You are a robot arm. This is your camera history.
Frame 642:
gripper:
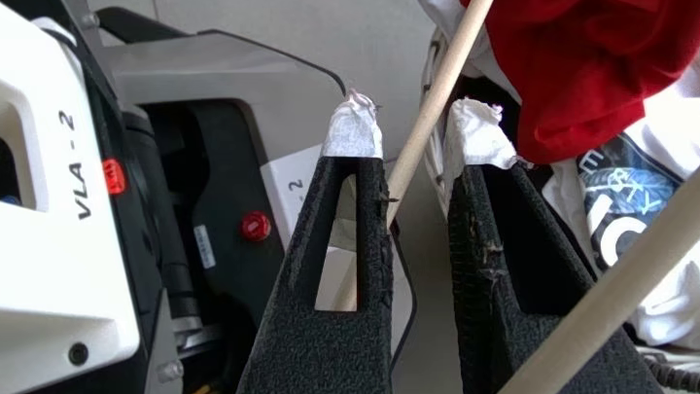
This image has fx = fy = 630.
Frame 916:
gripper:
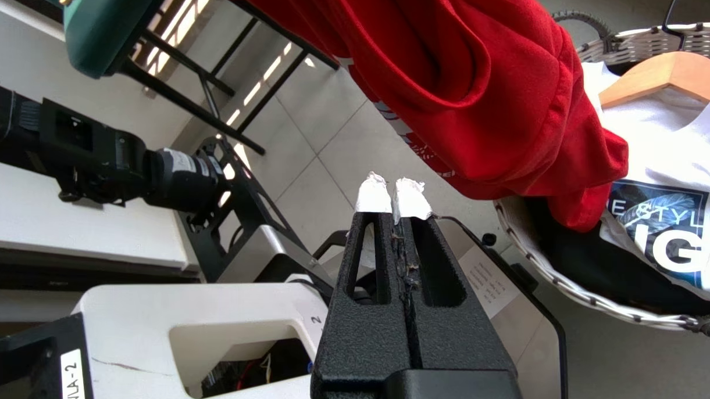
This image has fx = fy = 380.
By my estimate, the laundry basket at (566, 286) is 0.459 m from the camera.
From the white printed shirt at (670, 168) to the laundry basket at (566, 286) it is 0.174 m.
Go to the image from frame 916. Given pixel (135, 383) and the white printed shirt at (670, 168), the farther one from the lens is the white printed shirt at (670, 168).
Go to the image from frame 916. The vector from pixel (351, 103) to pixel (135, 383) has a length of 1.070 m.
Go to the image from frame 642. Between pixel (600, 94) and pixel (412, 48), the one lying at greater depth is pixel (412, 48).
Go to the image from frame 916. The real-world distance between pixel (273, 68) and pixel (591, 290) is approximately 1.341 m.
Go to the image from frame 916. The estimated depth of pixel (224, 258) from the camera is 0.545 m.
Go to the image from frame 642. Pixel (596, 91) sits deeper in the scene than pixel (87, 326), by 0.133 m.
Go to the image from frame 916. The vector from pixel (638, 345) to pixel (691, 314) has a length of 0.338 m.
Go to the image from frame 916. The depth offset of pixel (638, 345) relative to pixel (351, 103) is -0.542 m.
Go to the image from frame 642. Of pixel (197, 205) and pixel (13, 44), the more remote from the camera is pixel (197, 205).
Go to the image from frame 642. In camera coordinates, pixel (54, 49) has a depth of 0.346 m.
